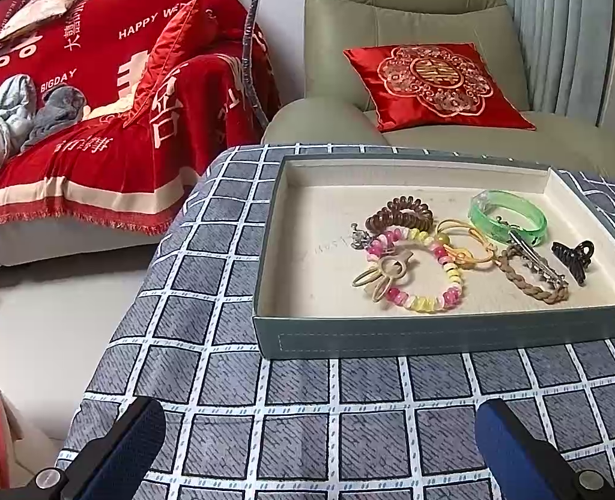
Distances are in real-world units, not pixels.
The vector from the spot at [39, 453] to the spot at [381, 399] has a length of 23.1 inches.
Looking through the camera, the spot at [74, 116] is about 44.2 inches away.
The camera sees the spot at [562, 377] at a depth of 6.9 inches.
